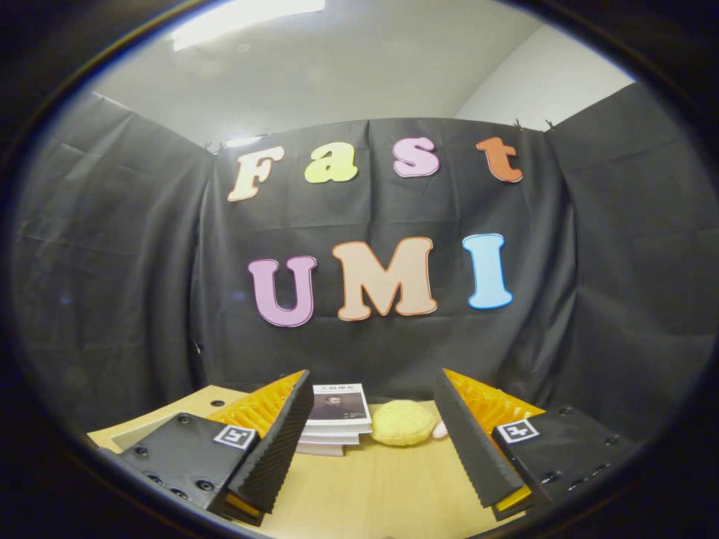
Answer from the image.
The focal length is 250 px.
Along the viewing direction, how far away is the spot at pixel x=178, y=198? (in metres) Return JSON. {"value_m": 0.935}
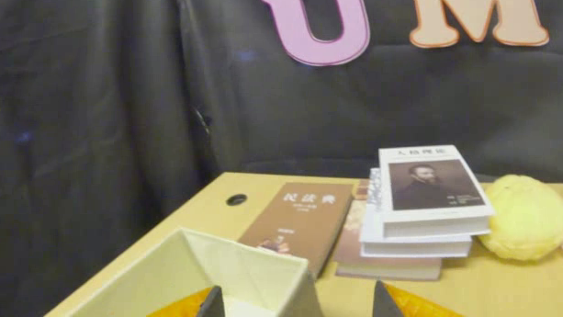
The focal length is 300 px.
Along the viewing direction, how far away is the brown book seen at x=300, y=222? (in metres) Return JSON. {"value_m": 0.549}
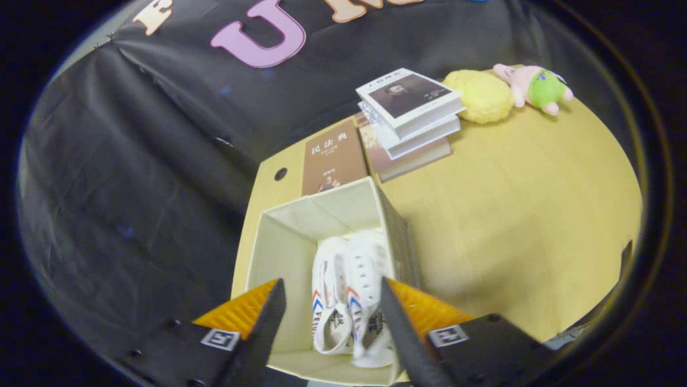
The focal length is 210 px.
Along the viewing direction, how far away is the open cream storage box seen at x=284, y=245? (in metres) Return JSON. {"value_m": 0.341}
